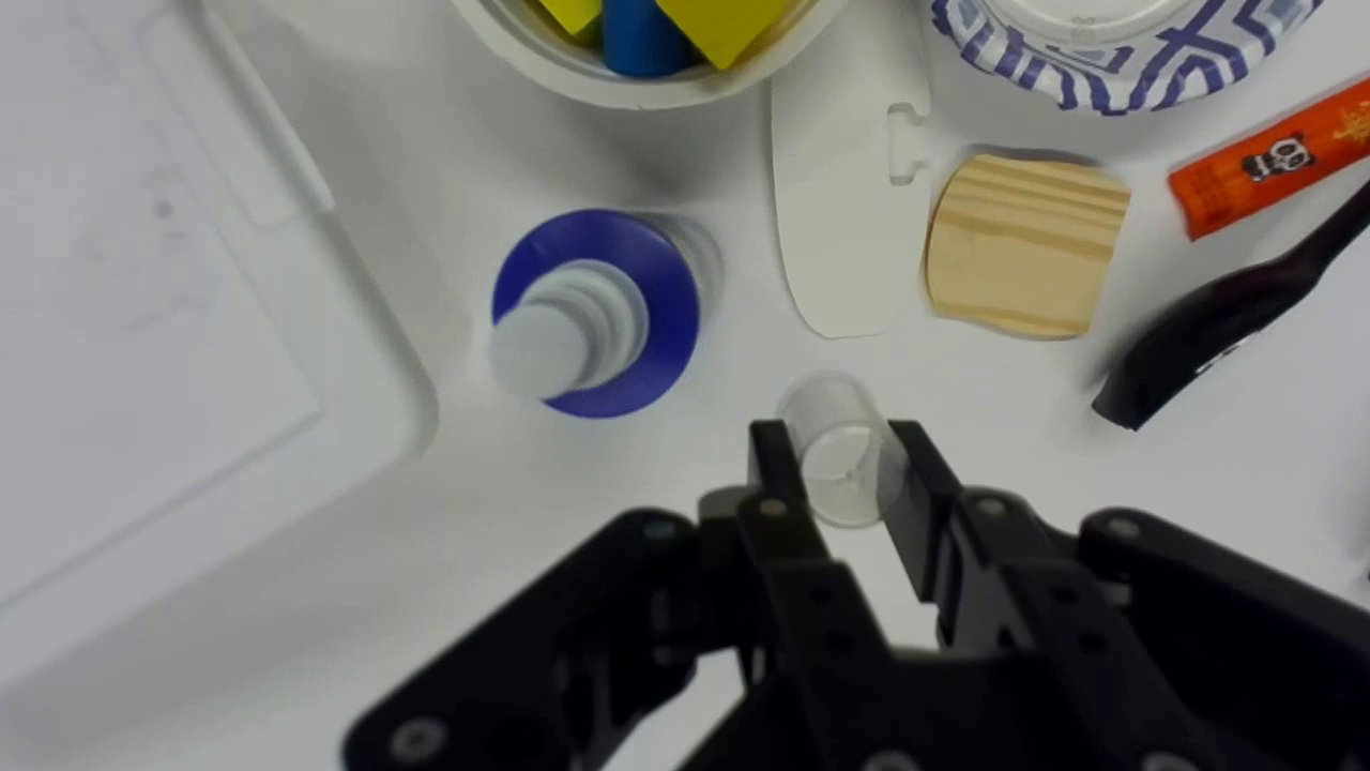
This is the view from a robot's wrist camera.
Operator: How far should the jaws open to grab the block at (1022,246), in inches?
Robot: 2.8 in
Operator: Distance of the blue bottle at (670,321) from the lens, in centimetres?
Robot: 19.0 cm
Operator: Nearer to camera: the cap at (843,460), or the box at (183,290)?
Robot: the cap
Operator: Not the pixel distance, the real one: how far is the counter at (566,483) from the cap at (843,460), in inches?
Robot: 8.3 in
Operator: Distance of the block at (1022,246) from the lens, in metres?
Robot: 0.307 m
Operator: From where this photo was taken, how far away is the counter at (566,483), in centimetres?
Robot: 34.8 cm
